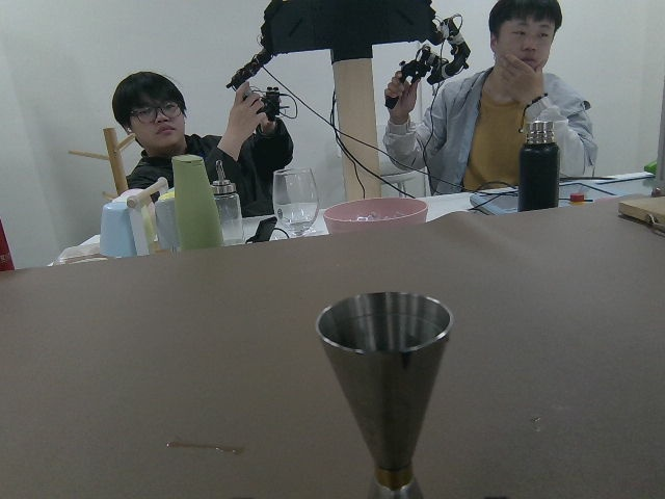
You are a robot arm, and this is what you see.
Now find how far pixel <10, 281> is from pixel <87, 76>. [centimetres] 207.6 cm
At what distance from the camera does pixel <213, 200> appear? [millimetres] 780 mm
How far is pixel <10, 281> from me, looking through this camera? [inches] 25.8 in
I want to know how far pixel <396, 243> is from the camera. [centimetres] 65.3 cm
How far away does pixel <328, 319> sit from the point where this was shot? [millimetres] 173 mm
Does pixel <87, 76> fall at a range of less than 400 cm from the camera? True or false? True
